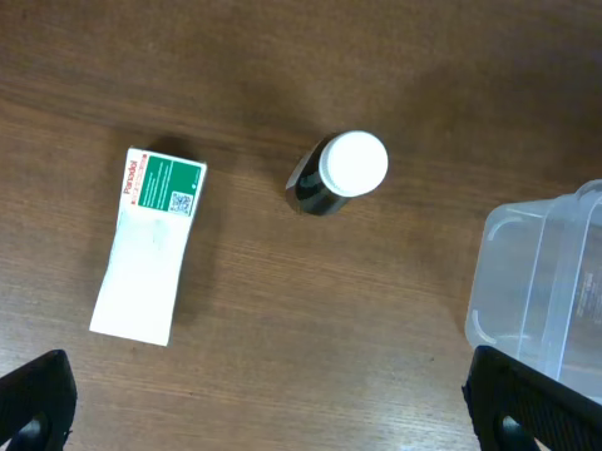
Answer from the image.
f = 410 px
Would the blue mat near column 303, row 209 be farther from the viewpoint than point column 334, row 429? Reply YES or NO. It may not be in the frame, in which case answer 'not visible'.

not visible

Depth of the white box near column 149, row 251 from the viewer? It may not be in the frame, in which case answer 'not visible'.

roughly 0.251 meters

